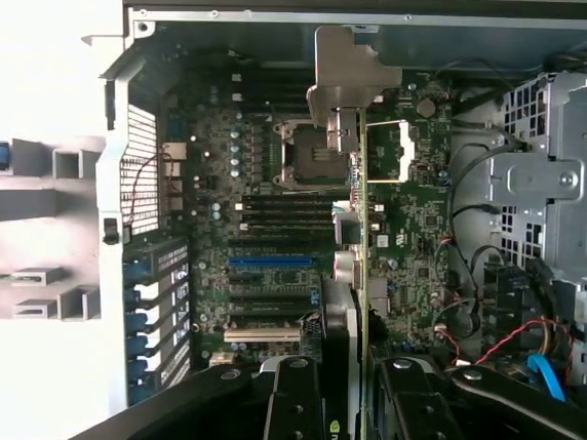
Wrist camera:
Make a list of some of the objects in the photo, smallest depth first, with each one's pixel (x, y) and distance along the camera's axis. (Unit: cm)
1. blue cable: [538, 363], 32.0 cm
2. gray plastic block: [80, 164], 40.5 cm
3. gray plastic block: [29, 276], 42.3 cm
4. gray plastic block: [35, 309], 42.6 cm
5. gray plastic block: [79, 303], 43.2 cm
6. green motherboard: [262, 188], 43.7 cm
7. black cable: [470, 104], 45.1 cm
8. black cable: [487, 208], 45.2 cm
9. black cable: [476, 127], 45.3 cm

